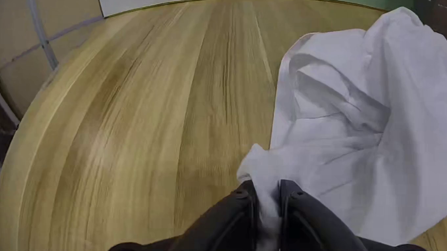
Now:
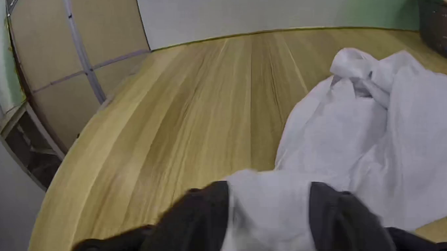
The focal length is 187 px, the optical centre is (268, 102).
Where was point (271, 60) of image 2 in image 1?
[231, 30]
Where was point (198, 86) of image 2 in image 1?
[136, 61]
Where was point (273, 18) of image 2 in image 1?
out of view
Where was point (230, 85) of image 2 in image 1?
[172, 60]
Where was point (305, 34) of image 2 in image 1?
[278, 3]
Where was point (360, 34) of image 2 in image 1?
[343, 10]
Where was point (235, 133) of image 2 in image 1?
[163, 131]
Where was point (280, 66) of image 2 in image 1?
[240, 37]
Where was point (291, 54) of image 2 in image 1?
[257, 24]
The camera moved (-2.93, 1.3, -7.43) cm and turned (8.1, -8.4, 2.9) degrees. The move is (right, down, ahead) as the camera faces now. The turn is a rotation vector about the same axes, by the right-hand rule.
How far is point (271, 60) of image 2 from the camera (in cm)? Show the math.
In image 1: (231, 30)
Lens distortion: too large to triangulate
Depth by eye: about 39.0 cm
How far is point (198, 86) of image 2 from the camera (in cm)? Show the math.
In image 1: (136, 61)
Lens distortion: too large to triangulate
Depth by eye: about 33.1 cm
